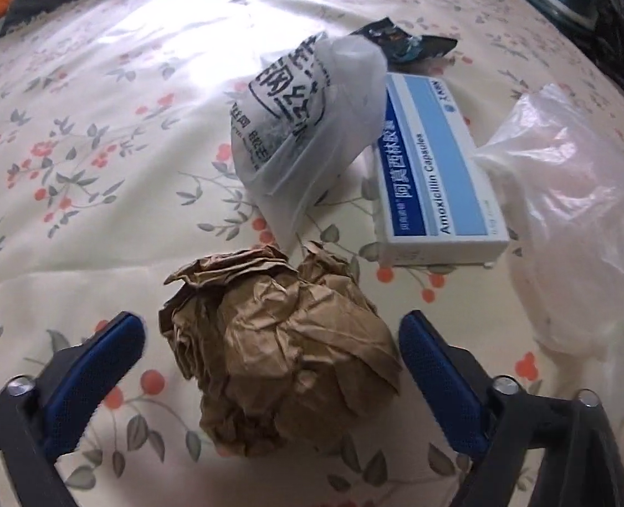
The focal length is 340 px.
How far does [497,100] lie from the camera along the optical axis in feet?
0.775

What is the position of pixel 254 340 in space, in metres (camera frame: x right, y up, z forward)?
(-0.015, -0.023, 0.088)

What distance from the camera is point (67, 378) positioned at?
0.065m

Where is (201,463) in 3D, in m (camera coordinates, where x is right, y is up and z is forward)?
(-0.041, -0.087, 0.115)

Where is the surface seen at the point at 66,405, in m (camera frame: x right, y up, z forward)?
(-0.057, -0.039, 0.061)

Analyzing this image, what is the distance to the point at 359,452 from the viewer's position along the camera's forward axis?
0.400ft

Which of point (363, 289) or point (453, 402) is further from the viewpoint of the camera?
point (363, 289)

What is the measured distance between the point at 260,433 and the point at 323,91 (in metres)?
0.129

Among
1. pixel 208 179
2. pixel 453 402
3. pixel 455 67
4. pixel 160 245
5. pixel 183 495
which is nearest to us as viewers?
pixel 453 402

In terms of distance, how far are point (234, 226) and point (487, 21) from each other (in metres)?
0.443

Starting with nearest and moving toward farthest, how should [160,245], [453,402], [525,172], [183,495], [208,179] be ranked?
1. [453,402]
2. [183,495]
3. [525,172]
4. [160,245]
5. [208,179]

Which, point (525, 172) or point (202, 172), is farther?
point (202, 172)

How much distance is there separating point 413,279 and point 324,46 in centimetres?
11.2

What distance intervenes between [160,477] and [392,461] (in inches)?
3.74

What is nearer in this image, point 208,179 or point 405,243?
point 405,243

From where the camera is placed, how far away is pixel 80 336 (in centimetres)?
13.5

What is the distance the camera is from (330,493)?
113 mm

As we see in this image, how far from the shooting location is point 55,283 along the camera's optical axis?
0.147 m

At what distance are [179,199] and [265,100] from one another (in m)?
0.075

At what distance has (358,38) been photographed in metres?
0.136

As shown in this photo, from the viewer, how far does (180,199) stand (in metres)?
0.178

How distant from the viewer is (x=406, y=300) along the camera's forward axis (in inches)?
6.14

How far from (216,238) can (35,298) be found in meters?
0.111
